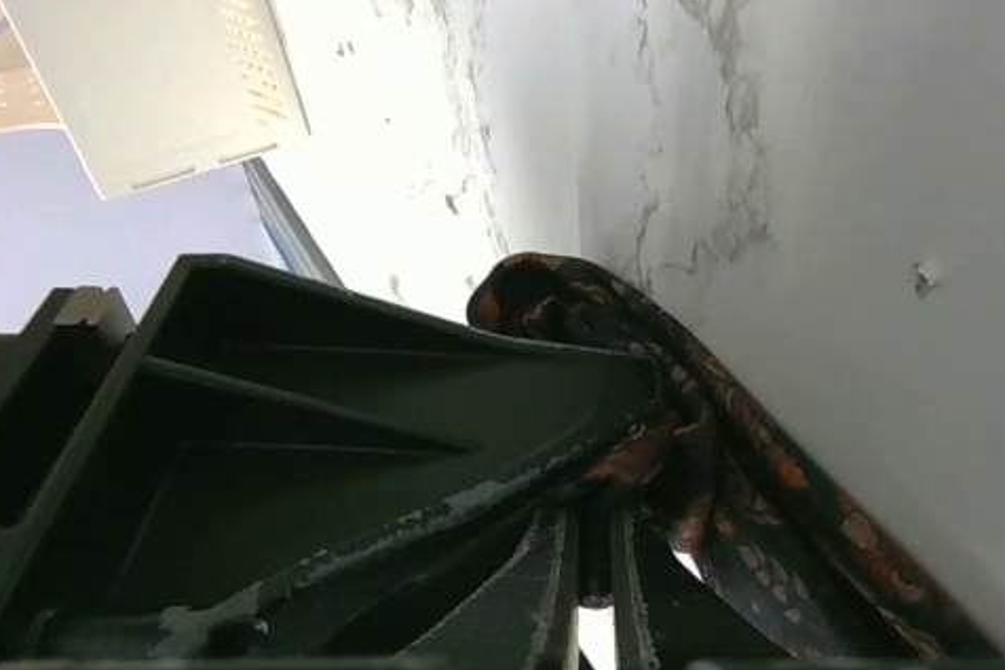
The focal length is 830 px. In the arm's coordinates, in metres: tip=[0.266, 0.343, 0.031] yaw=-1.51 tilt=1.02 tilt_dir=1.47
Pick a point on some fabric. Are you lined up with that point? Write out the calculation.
Fabric: at (775, 537)
Where the gripper would land if lowered vertically: (697, 458)
Error right in the picture ≈ 0.029 m
Error up in the picture ≈ 0.012 m (as if seen from straight overhead; perspective puts the point's pixel below the landing spot)
Picture right, in the arm's axes = (cos(yaw), sin(yaw)) = (cos(-1.51), sin(-1.51)) = (0.061, -0.998)
Picture up, in the arm's axes = (-sin(yaw), cos(yaw)) = (0.998, 0.061)
Move = error right * picture right + error up * picture up = 0.029 * (0.061, -0.998) + 0.012 * (0.998, 0.061) = (0.014, -0.028) m
Target = tip + move = (0.266, 0.343) + (0.014, -0.028) = (0.280, 0.315) m
Length of the move = sqrt(0.014^2 + (-0.028)^2) = 0.031 m
Lined up (within 0.02 m)? 0.031 >= 0.02, so no
